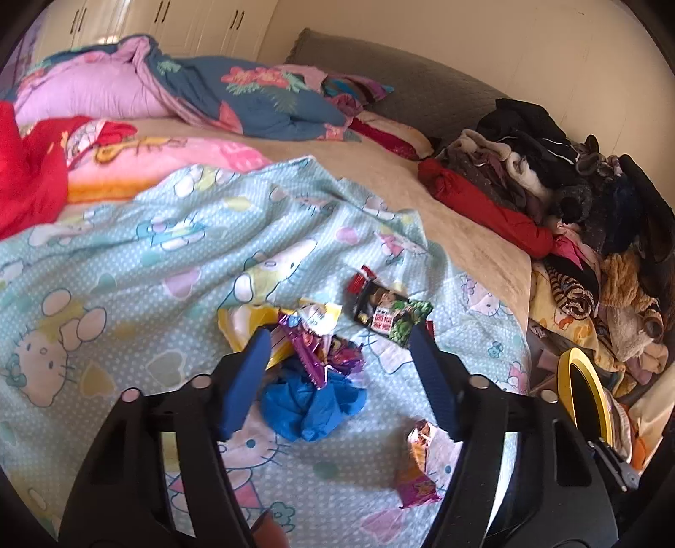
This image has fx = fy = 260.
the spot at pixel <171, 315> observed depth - 0.180 meters
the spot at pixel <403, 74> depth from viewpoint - 1.229 meters
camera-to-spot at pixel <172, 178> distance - 0.269 meters
